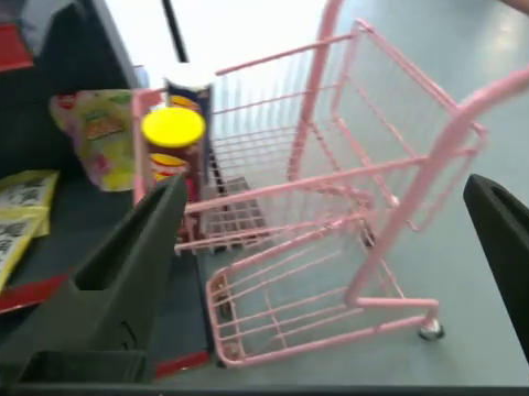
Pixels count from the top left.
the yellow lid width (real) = 6.7 cm
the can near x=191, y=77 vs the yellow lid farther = the can
